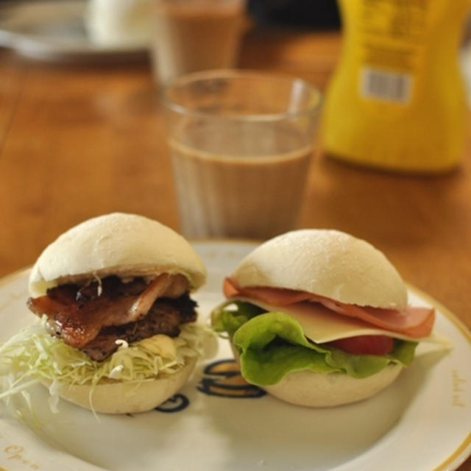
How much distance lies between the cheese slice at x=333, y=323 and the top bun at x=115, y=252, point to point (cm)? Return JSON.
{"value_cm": 9.8}
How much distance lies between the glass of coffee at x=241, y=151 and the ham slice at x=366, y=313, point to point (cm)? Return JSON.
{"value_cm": 17.4}
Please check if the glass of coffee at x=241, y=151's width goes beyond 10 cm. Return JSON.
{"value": false}
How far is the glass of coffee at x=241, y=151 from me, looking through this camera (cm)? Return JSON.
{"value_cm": 64.5}
